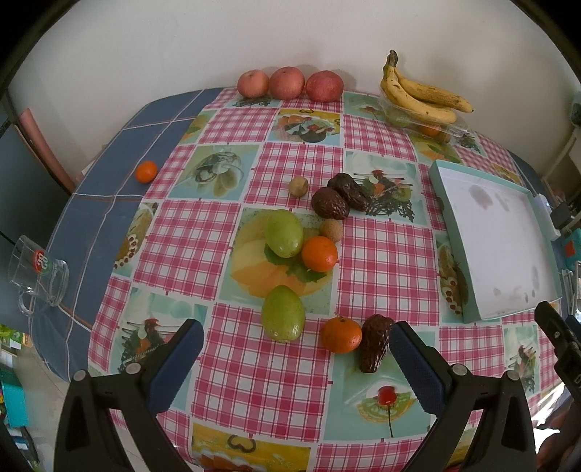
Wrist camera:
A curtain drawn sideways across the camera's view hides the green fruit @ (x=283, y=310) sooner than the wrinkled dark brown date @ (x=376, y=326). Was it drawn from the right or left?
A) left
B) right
A) left

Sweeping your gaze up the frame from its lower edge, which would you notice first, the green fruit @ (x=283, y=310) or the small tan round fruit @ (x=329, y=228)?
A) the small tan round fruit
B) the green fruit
B) the green fruit

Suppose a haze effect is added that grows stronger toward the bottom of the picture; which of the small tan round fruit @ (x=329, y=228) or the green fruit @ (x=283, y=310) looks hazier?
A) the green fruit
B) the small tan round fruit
A) the green fruit

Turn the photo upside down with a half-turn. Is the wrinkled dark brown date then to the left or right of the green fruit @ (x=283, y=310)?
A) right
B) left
B) left

